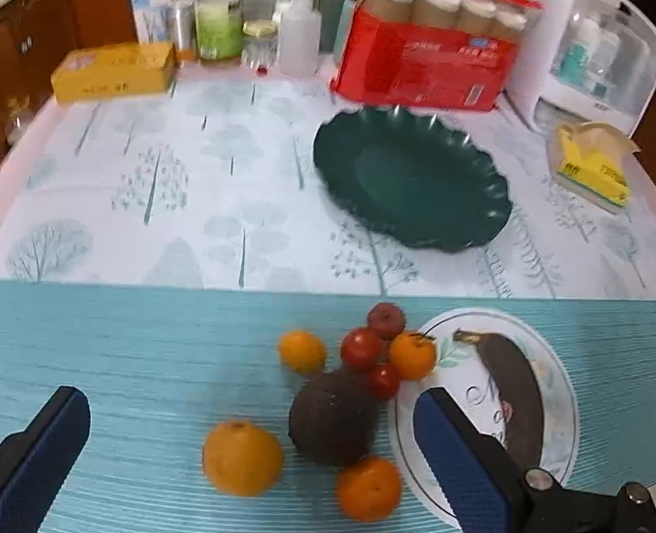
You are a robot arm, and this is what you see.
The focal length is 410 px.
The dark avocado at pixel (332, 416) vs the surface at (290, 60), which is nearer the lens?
the dark avocado at pixel (332, 416)
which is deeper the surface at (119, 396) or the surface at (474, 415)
the surface at (474, 415)
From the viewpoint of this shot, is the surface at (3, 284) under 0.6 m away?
yes
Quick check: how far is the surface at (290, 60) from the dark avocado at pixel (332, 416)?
0.527 m
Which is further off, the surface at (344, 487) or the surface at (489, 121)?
the surface at (489, 121)
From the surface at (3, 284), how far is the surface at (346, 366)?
0.328 m
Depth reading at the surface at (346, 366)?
0.312 m
